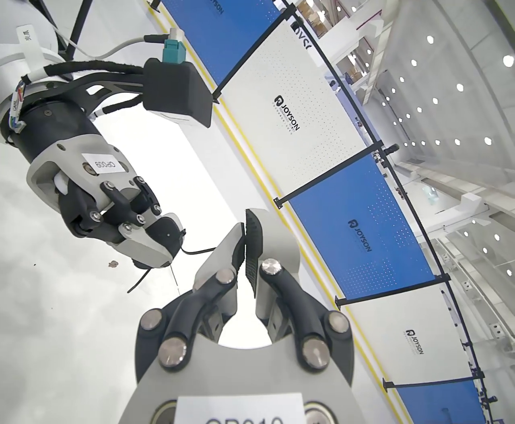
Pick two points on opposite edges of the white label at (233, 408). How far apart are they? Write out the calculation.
Real size ≈ 3.3 cm
Edge pixels: (176, 408), (303, 408)
Size in pixels = 303 - 176 = 127 px
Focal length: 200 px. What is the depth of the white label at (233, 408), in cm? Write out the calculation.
Depth = focal length · real size / size in pixels = 200 · 3.3 / 127 = 5.2 cm
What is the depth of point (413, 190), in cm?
453.0
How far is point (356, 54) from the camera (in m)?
4.567
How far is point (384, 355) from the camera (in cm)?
223.8
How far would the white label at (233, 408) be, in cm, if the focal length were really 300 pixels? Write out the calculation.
Depth = focal length · real size / size in pixels = 300 · 3.3 / 127 = 7.8 cm
